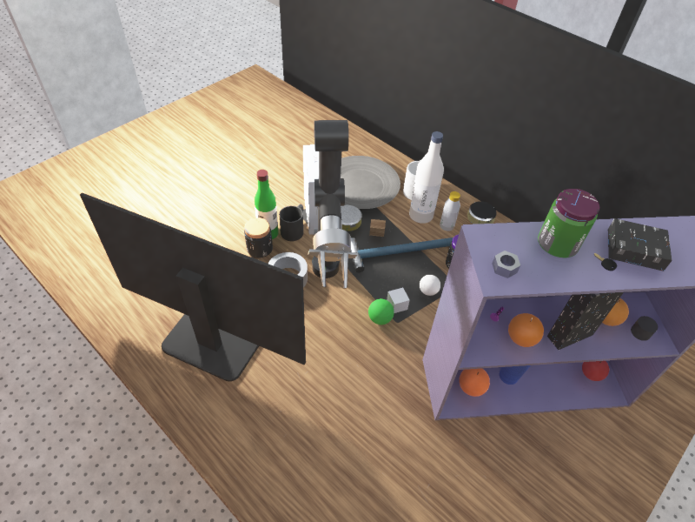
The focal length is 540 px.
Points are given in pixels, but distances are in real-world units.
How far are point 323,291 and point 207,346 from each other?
1.118 ft

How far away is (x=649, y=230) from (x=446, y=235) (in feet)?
2.35

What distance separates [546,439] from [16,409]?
1.95 meters

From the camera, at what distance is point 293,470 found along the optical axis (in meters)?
1.16

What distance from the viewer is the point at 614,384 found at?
131.6 centimetres

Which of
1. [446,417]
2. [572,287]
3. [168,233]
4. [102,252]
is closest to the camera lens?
[572,287]

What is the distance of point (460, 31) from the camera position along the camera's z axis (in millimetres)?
1620

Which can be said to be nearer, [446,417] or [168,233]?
[168,233]

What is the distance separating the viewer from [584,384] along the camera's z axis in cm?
131.1

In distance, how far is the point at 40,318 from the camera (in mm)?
2356

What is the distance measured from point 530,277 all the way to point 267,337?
599 mm

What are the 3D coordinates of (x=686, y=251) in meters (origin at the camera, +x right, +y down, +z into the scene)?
(0.605, -0.016, 0.960)

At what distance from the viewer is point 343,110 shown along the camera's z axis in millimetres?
2208

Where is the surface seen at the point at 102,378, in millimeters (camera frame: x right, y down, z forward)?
(-994, 475, 2188)

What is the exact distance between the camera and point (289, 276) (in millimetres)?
1001

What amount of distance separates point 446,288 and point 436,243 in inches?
19.12

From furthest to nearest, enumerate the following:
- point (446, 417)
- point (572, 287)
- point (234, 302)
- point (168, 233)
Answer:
point (446, 417) → point (234, 302) → point (168, 233) → point (572, 287)

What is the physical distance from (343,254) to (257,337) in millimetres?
317

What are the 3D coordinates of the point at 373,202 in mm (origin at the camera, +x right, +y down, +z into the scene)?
(83, -184, 1689)

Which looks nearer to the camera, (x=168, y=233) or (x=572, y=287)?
(x=572, y=287)

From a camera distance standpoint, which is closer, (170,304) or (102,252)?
(170,304)

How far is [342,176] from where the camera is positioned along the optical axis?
177.3 cm

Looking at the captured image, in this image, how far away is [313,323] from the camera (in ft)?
4.60
